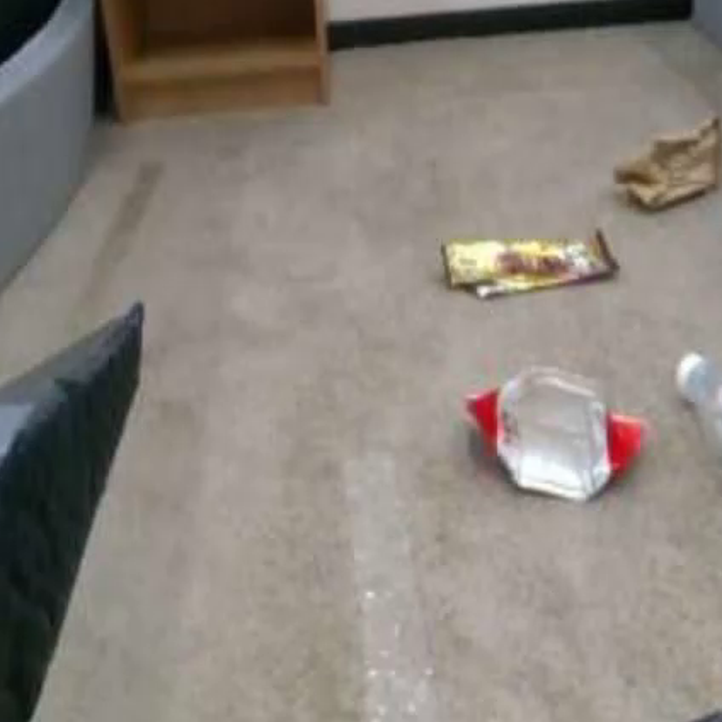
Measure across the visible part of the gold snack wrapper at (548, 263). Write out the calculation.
Real size ≈ 20.9 cm
Edges: (446, 272), (614, 258)
Size in the image = √((614 − 446)² + (272 − 258)²) = 169 px
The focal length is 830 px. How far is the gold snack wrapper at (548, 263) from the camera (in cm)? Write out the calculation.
Depth = focal length × real size / size in the image = 830 × 20.9 / 169 = 102.6 cm
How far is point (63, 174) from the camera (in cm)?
121.7
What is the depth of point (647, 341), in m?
0.895
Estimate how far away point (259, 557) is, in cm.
68.3
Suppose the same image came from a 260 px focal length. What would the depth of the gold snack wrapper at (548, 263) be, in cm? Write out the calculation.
Depth = focal length × real size / size in the image = 260 × 20.9 / 169 = 32.2 cm
